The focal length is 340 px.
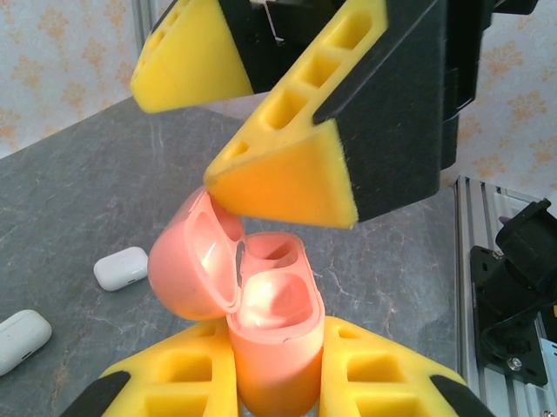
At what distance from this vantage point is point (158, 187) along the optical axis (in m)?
0.536

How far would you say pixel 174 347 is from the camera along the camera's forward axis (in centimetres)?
6.9

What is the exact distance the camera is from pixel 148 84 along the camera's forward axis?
0.514ft

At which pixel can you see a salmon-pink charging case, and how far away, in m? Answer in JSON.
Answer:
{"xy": [274, 347], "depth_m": 0.064}

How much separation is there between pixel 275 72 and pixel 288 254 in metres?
0.129

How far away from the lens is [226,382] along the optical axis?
60 mm

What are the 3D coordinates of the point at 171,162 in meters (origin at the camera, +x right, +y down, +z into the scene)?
(-0.179, -0.082, 0.591)

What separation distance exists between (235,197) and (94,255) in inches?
15.64

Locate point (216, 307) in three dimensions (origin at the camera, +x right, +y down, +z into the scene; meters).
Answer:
(-0.011, 0.018, 0.062)

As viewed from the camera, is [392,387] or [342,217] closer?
[392,387]

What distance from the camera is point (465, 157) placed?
2.171 ft

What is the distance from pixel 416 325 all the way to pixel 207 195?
1.299ft

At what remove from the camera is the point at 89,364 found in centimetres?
32.5

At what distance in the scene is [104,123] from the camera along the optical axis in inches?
25.90

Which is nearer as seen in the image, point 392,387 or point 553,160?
point 392,387

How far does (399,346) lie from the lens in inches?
2.80

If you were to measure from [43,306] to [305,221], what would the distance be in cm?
38.5

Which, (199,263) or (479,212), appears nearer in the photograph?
(199,263)
